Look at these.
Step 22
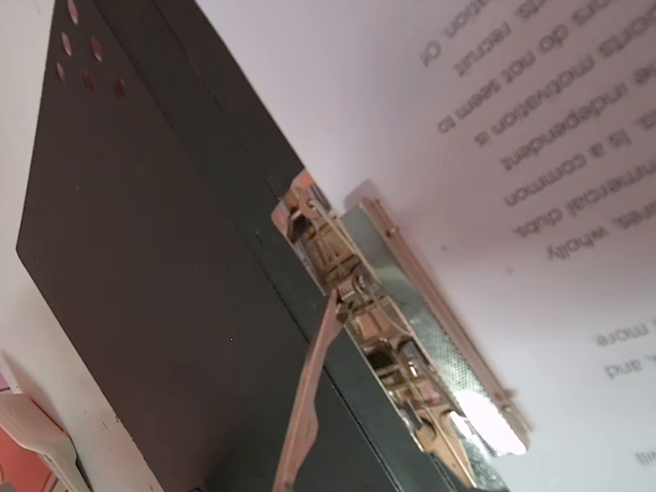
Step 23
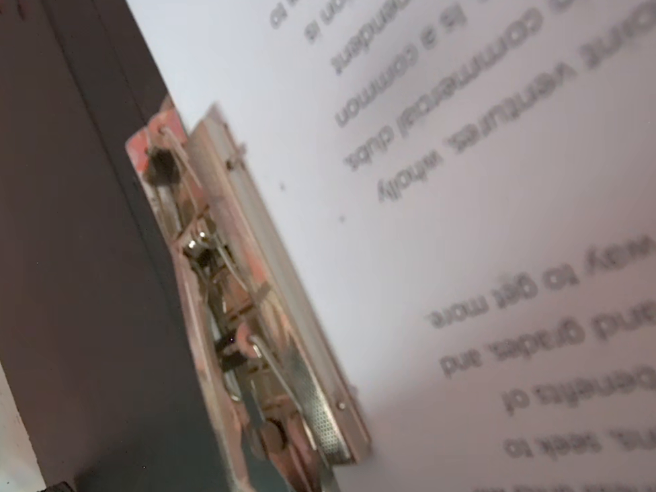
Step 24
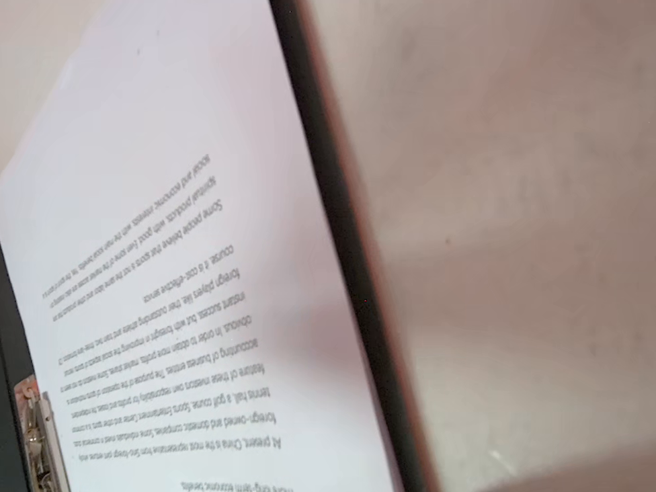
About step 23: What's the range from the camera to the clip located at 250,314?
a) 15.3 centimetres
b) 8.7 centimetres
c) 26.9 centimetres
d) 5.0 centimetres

b

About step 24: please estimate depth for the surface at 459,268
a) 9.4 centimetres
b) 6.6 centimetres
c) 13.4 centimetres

a

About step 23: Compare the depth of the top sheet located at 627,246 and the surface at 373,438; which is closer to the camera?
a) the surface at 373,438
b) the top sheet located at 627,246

b

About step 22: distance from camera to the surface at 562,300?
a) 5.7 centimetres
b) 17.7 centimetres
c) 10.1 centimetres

c

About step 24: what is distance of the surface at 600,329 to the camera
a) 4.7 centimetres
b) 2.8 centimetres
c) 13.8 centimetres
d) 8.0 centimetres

d

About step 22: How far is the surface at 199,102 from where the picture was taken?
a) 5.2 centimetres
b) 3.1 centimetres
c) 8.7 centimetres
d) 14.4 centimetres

d

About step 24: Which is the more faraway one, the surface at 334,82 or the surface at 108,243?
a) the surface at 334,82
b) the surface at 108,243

b

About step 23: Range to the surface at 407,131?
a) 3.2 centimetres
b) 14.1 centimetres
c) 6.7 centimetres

c

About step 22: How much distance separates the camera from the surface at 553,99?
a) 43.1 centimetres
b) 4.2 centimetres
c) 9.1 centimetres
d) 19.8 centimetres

c

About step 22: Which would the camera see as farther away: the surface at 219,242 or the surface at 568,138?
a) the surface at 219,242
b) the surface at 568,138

a

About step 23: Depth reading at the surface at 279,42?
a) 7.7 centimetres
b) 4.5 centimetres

a

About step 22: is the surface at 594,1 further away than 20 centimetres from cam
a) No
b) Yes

a

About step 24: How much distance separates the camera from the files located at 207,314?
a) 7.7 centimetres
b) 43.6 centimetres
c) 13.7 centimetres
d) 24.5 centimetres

c

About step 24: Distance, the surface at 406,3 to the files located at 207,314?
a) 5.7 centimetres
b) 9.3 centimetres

b

